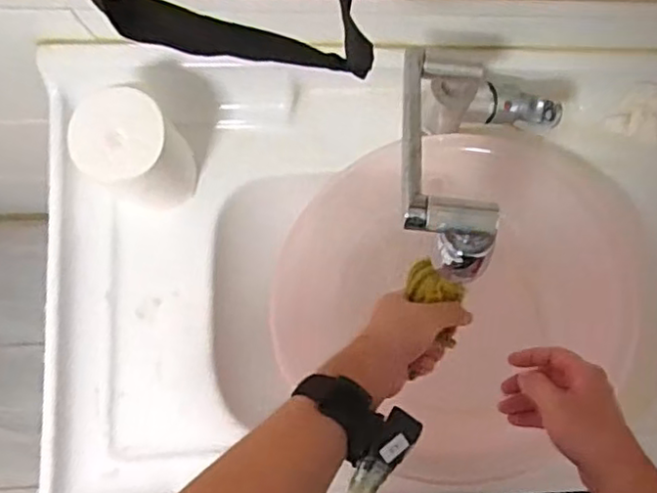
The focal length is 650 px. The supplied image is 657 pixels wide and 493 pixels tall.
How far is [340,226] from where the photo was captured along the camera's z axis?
0.732m

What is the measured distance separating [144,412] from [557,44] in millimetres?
579

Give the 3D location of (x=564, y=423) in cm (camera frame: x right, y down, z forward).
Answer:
(18.8, 14.1, 49.7)

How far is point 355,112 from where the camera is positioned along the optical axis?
2.447 ft

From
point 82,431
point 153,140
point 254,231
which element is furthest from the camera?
point 254,231

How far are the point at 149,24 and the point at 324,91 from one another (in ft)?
1.386

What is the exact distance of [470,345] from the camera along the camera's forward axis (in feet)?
2.470

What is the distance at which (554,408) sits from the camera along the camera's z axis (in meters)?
0.503

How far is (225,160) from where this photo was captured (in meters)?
0.746

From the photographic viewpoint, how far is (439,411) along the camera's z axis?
29.39 inches

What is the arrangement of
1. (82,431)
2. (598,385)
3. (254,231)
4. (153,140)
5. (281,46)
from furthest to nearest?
(254,231) → (82,431) → (153,140) → (598,385) → (281,46)

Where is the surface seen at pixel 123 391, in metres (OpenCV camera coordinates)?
(-0.204, 0.149, 0.706)

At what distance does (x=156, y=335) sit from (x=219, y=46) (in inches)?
16.93

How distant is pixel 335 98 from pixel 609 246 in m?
0.339

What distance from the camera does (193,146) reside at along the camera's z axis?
0.735m

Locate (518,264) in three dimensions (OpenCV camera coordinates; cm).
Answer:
(21.7, 2.1, 72.1)

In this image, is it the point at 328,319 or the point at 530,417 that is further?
the point at 328,319

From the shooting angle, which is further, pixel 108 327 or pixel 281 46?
pixel 108 327

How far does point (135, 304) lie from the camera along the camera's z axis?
2.373 feet

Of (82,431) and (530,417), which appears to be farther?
(82,431)

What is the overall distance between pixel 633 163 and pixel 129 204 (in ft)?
1.848

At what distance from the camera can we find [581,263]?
2.165 feet

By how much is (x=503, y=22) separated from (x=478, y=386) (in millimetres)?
402
